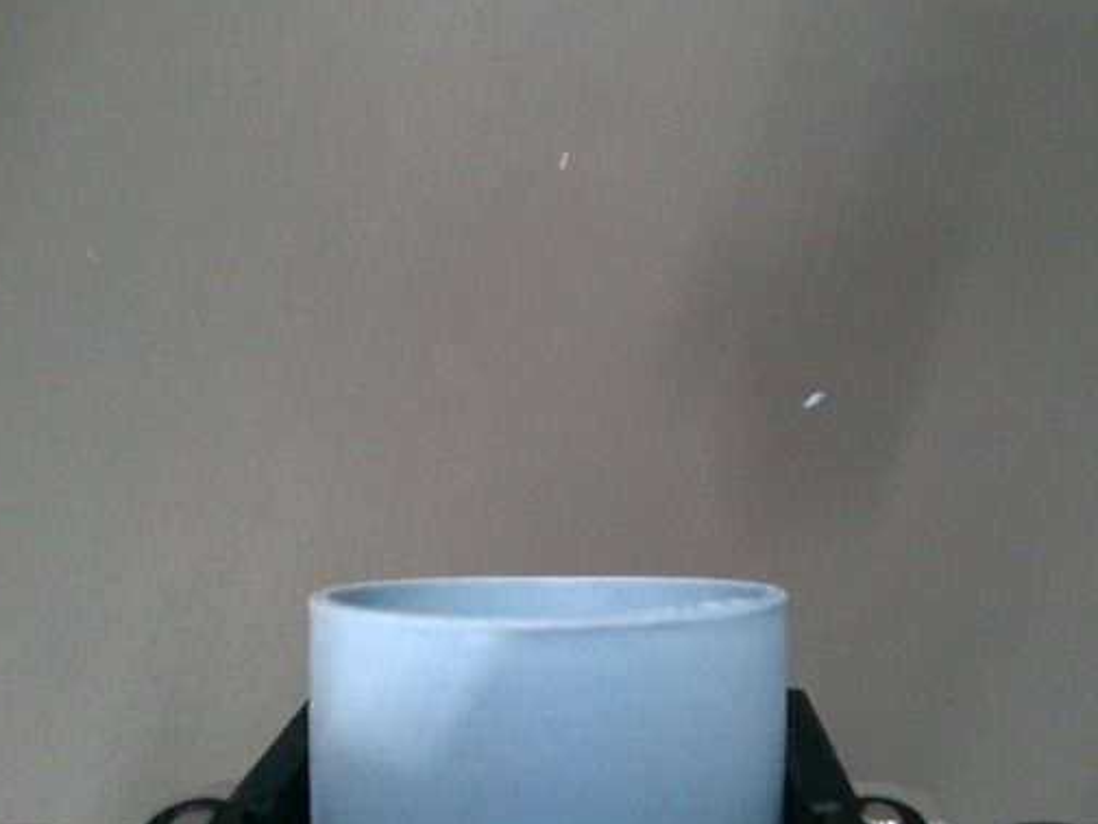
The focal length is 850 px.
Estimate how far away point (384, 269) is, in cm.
37.0
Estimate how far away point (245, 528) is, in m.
0.375
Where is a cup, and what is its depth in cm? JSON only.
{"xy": [552, 753], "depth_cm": 10.5}
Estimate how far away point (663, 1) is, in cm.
36.8
